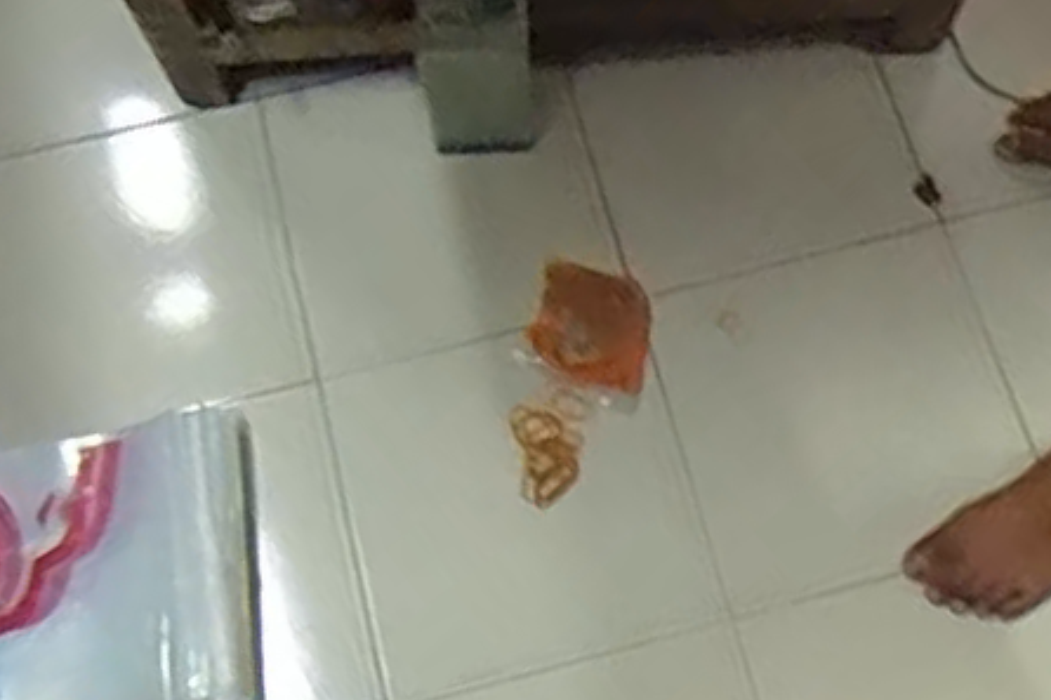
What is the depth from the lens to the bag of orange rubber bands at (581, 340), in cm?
122.7
